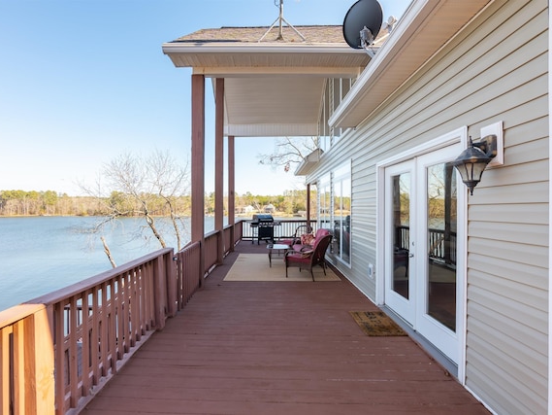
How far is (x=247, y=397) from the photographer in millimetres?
2067

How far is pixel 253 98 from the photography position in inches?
345

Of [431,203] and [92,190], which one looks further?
[92,190]

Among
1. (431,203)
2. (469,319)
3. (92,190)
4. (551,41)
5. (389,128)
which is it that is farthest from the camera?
(92,190)

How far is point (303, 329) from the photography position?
127 inches

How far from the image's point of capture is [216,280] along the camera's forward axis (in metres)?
5.38

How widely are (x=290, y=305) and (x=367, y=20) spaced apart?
392 centimetres

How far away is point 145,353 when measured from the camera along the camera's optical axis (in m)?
2.64

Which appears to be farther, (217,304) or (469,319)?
(217,304)

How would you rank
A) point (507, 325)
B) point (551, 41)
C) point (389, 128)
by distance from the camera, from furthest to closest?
point (389, 128)
point (507, 325)
point (551, 41)

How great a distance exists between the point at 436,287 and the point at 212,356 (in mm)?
2263

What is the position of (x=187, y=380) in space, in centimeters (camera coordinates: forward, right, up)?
(225, -71, -139)

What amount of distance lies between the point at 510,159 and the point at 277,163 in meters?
16.7

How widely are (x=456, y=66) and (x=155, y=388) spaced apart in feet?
11.5

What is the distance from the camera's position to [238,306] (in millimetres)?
3986

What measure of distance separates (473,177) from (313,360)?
1.97 m

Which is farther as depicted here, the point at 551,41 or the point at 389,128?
the point at 389,128

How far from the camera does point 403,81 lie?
3300 mm

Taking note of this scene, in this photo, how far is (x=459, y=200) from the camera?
2.38 metres

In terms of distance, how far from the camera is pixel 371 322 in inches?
137

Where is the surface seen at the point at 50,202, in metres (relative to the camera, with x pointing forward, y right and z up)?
(16.34, -13.35, 0.28)

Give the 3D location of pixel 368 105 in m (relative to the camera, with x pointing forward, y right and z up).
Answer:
(4.10, 1.30, 1.45)

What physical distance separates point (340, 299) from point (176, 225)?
43.7 feet
